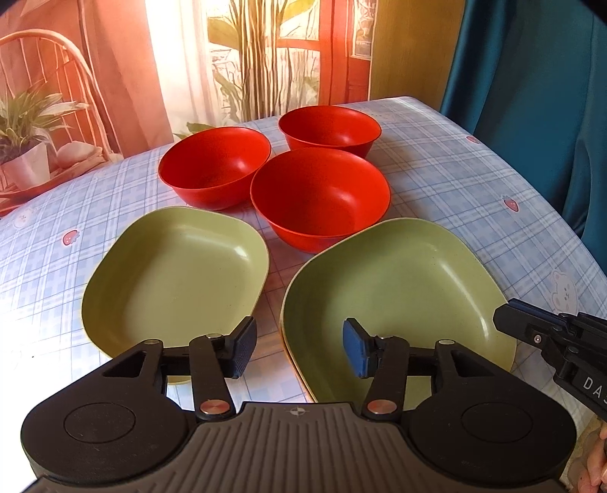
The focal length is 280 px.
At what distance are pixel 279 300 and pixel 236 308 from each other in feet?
0.111

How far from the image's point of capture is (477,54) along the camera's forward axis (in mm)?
425

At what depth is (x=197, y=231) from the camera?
0.243 metres

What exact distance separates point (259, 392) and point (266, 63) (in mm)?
491

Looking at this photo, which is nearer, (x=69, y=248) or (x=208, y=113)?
(x=69, y=248)

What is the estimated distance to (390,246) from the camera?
18.7 centimetres

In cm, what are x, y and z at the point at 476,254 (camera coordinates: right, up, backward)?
(18.0, 0.2, -24.7)

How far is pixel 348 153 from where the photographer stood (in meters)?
0.259

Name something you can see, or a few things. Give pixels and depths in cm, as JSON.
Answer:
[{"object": "counter", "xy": [474, 182], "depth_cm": 32.0}, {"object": "smaller green plate", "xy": [175, 280], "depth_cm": 22.7}, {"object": "larger green plate", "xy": [398, 299], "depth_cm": 17.7}]

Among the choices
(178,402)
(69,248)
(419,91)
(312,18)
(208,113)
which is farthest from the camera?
(419,91)

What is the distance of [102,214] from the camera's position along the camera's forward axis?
285 millimetres

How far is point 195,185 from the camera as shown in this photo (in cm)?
29.3

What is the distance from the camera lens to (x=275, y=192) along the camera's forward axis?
25.4 centimetres

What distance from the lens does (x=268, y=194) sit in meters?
0.244

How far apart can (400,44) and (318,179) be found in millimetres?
518

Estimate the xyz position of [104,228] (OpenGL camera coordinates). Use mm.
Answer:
(-223, 31, -270)

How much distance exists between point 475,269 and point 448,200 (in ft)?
0.512

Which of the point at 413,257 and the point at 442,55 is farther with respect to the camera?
the point at 442,55
